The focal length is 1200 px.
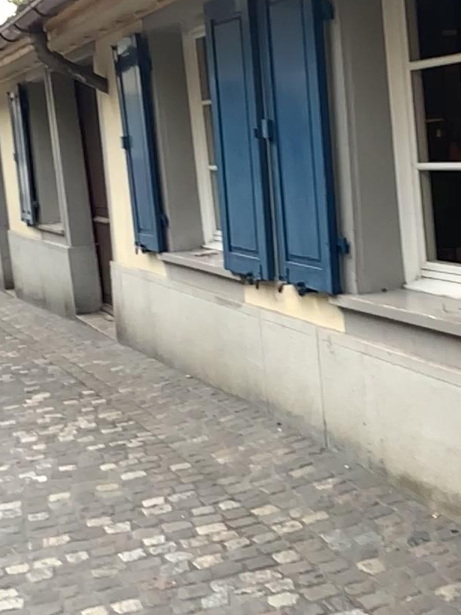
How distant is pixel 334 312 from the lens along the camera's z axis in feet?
14.9

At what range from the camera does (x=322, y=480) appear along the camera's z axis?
4.47 meters

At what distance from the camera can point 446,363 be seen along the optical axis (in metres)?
3.81

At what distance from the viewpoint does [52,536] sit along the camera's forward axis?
4.22 metres

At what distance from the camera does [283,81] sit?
4701mm

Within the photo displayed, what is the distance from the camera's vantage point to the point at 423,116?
4.44 meters

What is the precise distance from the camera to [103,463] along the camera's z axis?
509 cm
